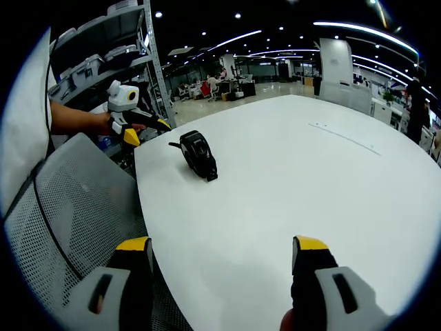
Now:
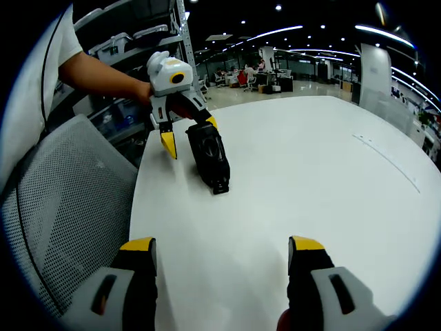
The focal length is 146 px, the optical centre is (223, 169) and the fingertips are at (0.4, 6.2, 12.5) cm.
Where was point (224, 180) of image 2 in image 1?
[213, 170]
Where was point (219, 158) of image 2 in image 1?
[207, 155]
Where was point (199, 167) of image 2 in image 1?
[193, 164]
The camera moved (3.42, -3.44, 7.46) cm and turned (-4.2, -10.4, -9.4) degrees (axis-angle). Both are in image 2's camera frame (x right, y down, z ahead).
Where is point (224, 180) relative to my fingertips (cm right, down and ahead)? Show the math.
Match in image 1: (213, 170)
Lens distortion: small
With the camera's turn undone = (213, 170) rotated by (4.2, 10.4, 9.4) degrees = (240, 160)
Parallax in y = 160 - 180 = -20 px
Pixels from centre = 160 - 169 = -9 px
Depth = (focal length * move down - pixels from centre * move ahead) / parallax = (146 * (-3.44) - (-9) * 7.46) / (-20) = (-502.24 - (-67.14)) / (-20) = -435.1 / (-20) = 21.8 cm
Right of the camera ≈ 0.3 cm
Down from the camera ≈ 1.6 cm
Offset = (right, down, depth) - fingertips = (0.3, 1.6, 21.8) - (0.4, 6.2, 12.5) = (-0.1, -4.6, 9.3) cm
Would the fingertips close on that exact spot? no
